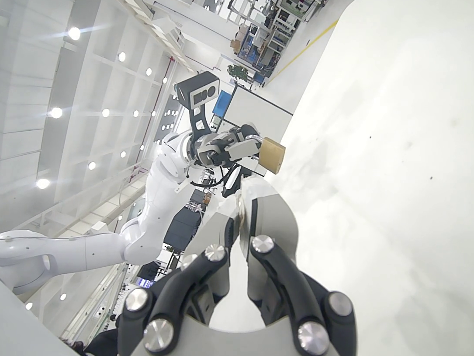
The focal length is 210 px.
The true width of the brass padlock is 1.3 inches.
